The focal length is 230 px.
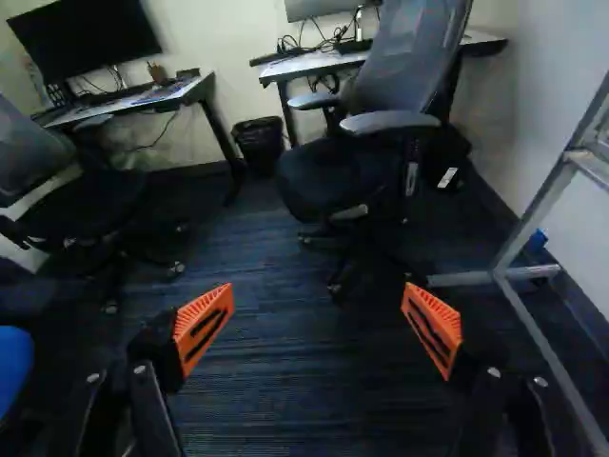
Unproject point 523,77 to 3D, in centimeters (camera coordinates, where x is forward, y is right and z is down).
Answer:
(100.0, 96.2, -73.6)

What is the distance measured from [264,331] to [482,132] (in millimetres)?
1645

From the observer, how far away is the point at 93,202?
1.008 m

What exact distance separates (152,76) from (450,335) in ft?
7.013

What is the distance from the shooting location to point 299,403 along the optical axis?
82.0cm

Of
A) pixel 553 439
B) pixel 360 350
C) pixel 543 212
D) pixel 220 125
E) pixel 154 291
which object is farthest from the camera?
pixel 220 125

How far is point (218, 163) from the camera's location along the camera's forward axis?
205.7 centimetres

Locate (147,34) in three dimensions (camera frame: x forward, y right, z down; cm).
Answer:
(125.9, -94.9, -116.5)

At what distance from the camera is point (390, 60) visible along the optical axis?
0.742 metres

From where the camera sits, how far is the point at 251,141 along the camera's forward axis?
168.7 cm

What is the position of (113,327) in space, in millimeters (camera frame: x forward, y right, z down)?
(1130, -1005, 450)

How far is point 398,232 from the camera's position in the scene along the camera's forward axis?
1.301 metres

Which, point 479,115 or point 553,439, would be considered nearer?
point 553,439

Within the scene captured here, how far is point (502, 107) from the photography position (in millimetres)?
1153

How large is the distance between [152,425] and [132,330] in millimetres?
1371

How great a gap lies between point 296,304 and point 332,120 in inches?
34.04

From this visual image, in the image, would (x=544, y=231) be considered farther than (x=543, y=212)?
Yes

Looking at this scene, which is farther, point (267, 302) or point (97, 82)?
point (97, 82)

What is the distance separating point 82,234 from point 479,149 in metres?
2.082

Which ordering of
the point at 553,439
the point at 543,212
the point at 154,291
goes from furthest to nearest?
the point at 154,291 > the point at 543,212 > the point at 553,439

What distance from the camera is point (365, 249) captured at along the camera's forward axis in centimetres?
124.9

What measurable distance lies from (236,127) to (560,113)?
1.835 meters

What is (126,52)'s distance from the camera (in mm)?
1316
